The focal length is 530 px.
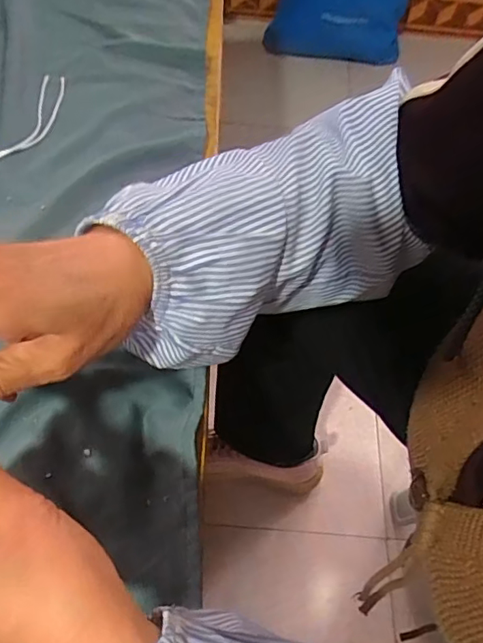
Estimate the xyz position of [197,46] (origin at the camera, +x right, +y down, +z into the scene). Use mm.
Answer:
(-52, -301, 649)

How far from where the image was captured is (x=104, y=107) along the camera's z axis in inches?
22.04

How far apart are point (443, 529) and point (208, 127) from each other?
0.451 metres

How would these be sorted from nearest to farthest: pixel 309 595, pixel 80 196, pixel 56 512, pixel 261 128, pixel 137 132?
1. pixel 56 512
2. pixel 80 196
3. pixel 137 132
4. pixel 309 595
5. pixel 261 128

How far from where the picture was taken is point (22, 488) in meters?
0.200

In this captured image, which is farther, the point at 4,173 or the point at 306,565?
the point at 306,565

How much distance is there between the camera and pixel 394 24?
1670mm

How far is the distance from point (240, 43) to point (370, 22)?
1.202 feet

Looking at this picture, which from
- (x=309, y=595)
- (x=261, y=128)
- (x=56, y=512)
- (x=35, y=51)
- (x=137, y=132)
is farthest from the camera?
(x=261, y=128)

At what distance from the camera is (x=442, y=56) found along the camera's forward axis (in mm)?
1758

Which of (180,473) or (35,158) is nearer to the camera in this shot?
(180,473)

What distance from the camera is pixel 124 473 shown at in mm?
338

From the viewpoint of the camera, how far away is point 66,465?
32.8cm

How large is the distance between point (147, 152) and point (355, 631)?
69.0cm

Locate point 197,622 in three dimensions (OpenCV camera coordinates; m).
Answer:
(-0.018, 0.128, 0.204)

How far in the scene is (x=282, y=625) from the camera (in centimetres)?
72.6

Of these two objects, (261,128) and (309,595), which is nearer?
(309,595)

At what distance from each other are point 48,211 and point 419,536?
389 millimetres

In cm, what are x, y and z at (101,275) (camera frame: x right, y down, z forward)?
(-6.6, -1.9, 24.9)

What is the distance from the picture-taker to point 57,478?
1.057 ft

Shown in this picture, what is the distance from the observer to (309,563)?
764 millimetres

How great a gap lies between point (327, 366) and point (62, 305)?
589 millimetres

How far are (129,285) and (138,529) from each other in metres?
0.164
